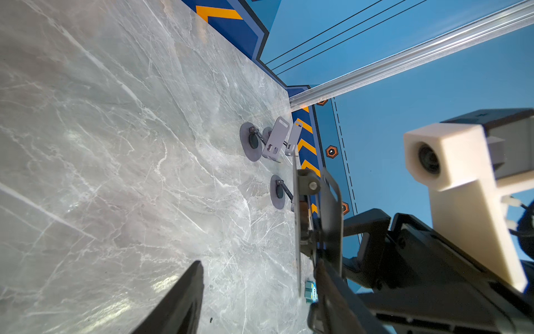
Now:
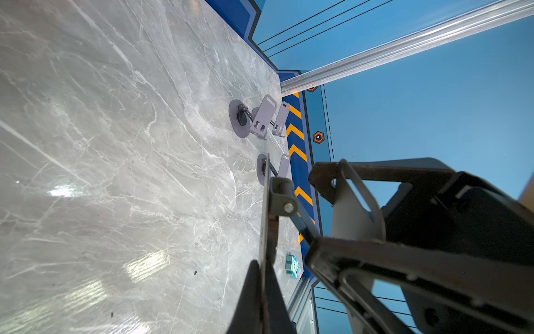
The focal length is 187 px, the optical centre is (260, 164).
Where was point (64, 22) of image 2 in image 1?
[72, 68]
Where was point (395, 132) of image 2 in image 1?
hidden
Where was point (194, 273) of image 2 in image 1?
[210, 320]
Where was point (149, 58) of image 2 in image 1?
[158, 93]
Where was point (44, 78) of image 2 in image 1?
[50, 130]
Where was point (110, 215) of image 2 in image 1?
[119, 270]
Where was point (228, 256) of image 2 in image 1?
[245, 294]
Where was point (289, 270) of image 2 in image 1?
[308, 299]
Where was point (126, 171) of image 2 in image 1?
[135, 217]
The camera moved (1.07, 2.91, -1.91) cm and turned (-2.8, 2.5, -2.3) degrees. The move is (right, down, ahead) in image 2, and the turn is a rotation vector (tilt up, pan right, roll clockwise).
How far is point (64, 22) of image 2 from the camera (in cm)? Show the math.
In image 1: (72, 68)
Lens distortion: small, but non-square pixels can throw off triangulation
Estimated depth ≈ 17.8 cm
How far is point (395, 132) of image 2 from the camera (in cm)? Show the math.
In image 1: hidden, so can't triangulate
Estimated depth ≈ 60.1 cm
